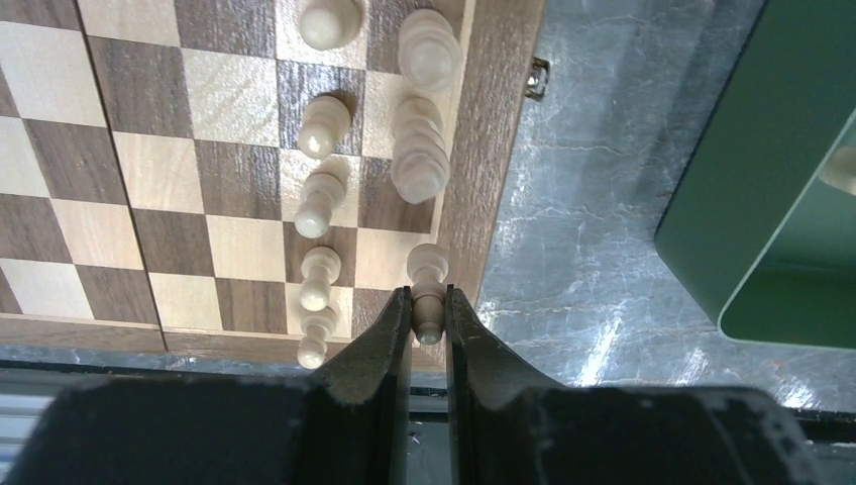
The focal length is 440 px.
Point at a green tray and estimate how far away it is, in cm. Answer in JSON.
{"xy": [756, 234], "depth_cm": 15.2}
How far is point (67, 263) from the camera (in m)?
0.180
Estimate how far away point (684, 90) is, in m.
0.179
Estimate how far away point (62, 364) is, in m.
0.250
